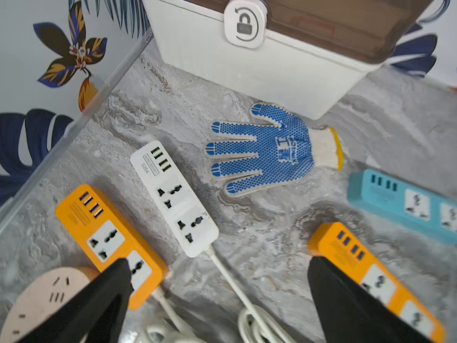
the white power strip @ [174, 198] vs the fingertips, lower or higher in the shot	higher
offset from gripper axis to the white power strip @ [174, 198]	2.5 inches to the left, 2.7 inches down
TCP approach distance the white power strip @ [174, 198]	5.8 inches
